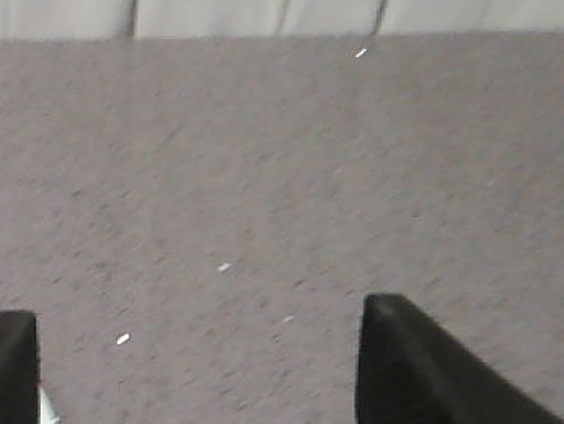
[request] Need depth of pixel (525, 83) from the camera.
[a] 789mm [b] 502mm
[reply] [a]
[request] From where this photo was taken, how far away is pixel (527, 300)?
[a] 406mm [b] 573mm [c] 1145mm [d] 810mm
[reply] [b]
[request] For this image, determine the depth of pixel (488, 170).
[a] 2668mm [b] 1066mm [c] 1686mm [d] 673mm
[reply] [d]
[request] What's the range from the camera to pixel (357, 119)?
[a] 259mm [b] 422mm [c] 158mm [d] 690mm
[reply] [d]
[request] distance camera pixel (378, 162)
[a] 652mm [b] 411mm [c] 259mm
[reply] [a]
